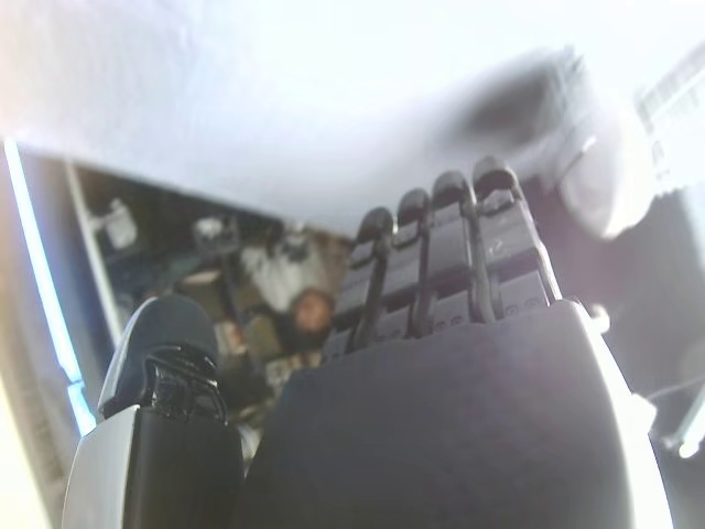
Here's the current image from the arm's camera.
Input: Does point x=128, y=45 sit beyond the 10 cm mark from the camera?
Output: Yes.
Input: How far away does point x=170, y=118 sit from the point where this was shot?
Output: Approximately 25.3 cm.
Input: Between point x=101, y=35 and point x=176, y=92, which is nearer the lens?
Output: Point x=101, y=35.
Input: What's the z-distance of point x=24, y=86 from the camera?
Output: Approximately 18.8 cm.
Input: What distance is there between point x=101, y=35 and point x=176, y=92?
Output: Approximately 5.7 cm.
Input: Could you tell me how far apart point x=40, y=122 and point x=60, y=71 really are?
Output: Approximately 4.9 cm.
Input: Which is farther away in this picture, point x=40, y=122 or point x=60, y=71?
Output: Point x=40, y=122.
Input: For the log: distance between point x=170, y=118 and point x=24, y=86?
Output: Approximately 8.0 cm.
